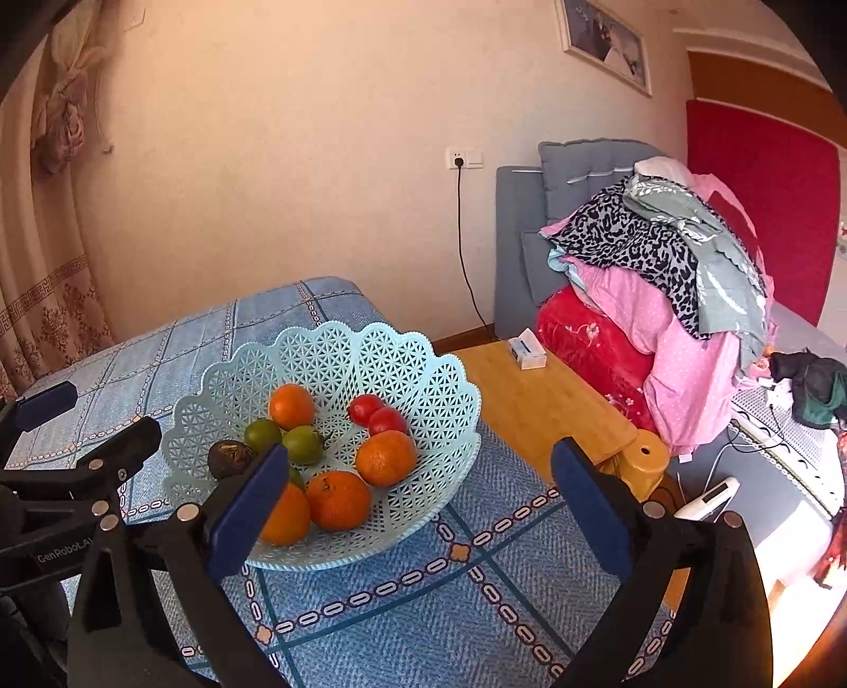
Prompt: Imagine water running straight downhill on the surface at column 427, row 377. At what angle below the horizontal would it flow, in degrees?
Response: 52°

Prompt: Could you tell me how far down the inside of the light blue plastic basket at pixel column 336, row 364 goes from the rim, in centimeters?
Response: 5.3 cm

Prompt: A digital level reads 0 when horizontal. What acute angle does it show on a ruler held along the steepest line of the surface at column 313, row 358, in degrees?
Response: 53°

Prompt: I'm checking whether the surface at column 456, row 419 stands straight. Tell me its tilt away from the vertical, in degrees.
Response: 36°

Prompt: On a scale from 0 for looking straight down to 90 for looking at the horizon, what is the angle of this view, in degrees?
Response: 58°

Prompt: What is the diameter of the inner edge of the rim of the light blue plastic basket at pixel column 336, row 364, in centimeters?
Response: 20.7 cm

